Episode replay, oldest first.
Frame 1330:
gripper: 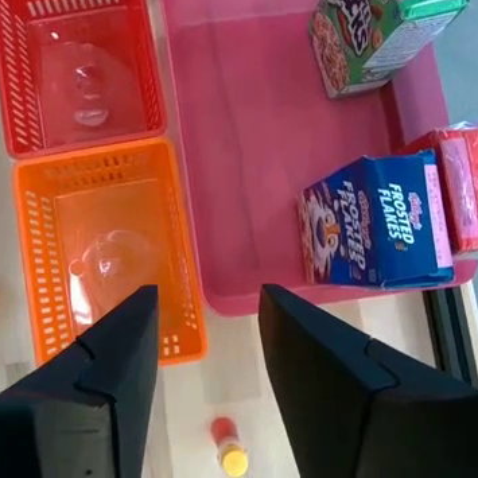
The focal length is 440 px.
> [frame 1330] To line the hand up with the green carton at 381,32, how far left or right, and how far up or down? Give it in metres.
Shift it 0.12m to the right and 0.08m up.
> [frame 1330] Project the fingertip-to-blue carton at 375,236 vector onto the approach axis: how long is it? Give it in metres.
About 0.12m along the axis.
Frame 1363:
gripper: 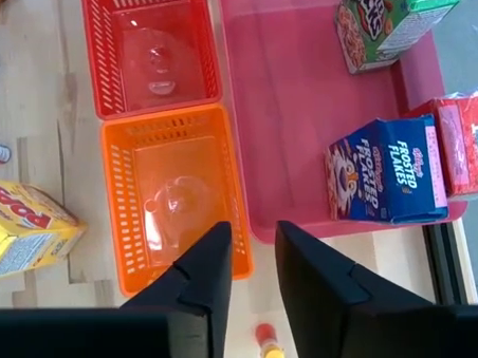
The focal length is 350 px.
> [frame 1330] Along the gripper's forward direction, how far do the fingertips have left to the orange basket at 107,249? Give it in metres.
Approx. 0.23m.
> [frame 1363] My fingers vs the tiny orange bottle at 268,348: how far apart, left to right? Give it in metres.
Around 0.02m to the right.
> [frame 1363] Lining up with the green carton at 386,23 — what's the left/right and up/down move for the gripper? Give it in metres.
About 0.12m to the right and 0.08m up.
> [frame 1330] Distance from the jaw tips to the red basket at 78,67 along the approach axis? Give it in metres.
Around 0.30m forward.
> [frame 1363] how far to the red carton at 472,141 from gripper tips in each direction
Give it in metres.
Travel 0.15m to the right, 0.00m up and 0.13m forward.
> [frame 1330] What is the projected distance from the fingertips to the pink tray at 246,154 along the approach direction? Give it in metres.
Approximately 0.27m.
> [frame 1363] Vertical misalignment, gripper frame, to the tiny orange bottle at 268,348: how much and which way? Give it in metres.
Moving 0.17m down aligns it.
